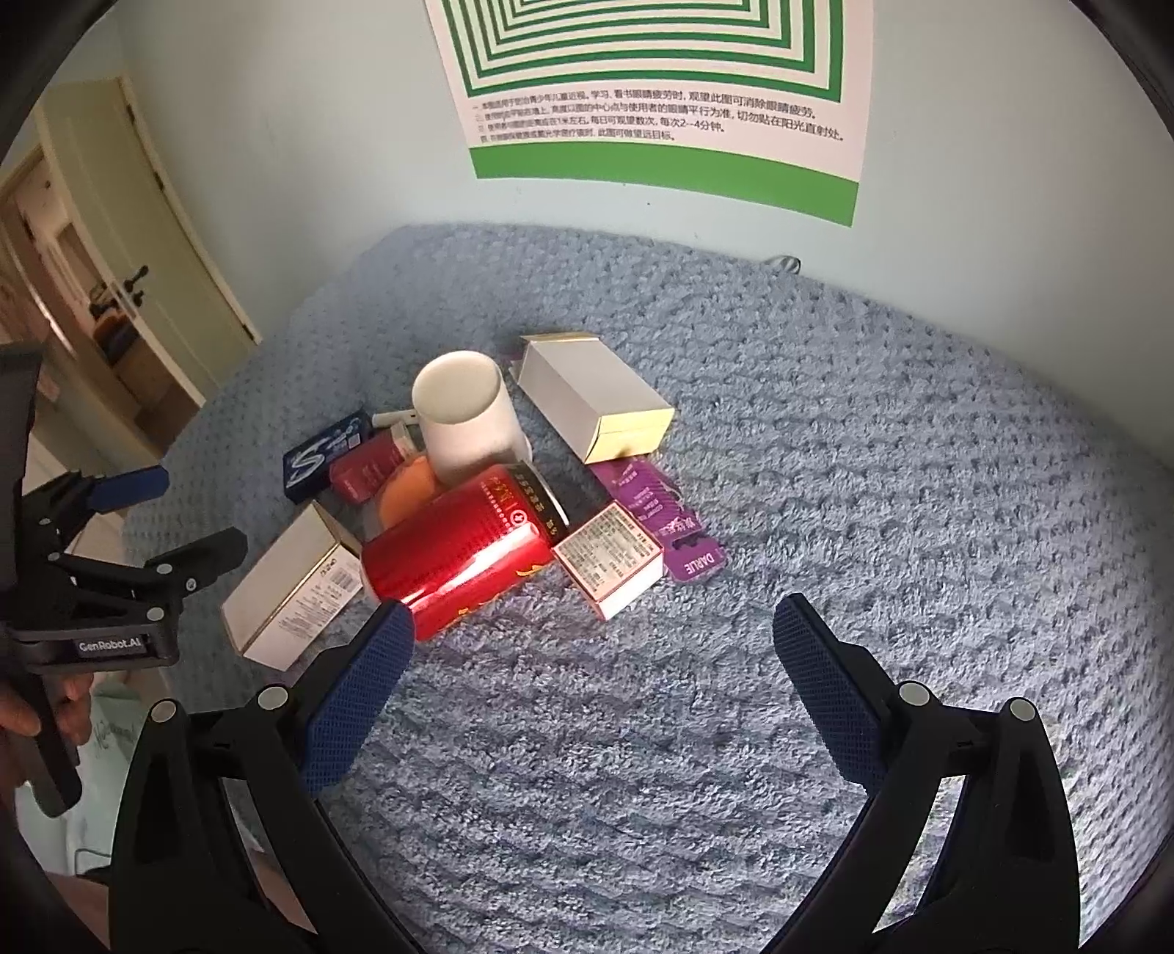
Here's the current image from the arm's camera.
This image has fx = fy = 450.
> For a 12cm opening, is the red drink can near x=486, y=534 narrow enough? Write 1 for yes and 0 for no.
1
> What's the depth of the red drink can near x=486, y=534 in this frame? In centimeters, please. Just the number.
22.1
> I'd like to know the distance between the red drink can near x=486, y=534 and the small white box near x=303, y=581. In centimeters, please. Just the number.
12.9
